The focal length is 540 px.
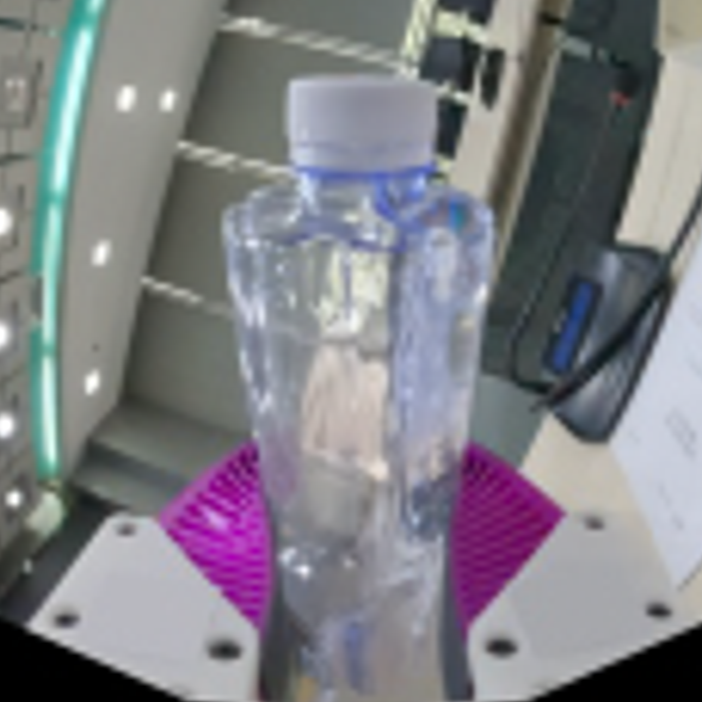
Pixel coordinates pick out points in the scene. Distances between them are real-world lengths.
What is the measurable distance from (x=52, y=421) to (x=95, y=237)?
1585 millimetres

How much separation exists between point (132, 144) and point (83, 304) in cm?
134.6

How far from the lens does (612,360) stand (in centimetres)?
49.4

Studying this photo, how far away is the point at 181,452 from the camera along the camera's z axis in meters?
4.87

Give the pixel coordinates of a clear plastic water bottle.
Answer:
(347, 378)

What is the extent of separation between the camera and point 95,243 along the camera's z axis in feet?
12.46

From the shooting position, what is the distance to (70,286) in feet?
11.83

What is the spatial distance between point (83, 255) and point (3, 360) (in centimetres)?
107.7

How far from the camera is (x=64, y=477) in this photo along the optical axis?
4276mm

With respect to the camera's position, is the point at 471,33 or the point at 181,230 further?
the point at 181,230

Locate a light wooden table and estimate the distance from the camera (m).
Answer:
(698,126), 0.409 m

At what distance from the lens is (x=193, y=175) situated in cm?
490.2

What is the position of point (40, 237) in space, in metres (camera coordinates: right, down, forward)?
(-2.119, -0.665, 3.159)

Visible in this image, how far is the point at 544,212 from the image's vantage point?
5.596 feet

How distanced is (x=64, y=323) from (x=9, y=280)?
87.1 cm

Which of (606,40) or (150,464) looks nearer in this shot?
(606,40)

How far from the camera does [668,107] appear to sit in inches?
18.65

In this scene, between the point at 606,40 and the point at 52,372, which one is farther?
the point at 52,372

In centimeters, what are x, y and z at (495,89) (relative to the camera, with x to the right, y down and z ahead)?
(47.8, -83.4, 155.7)
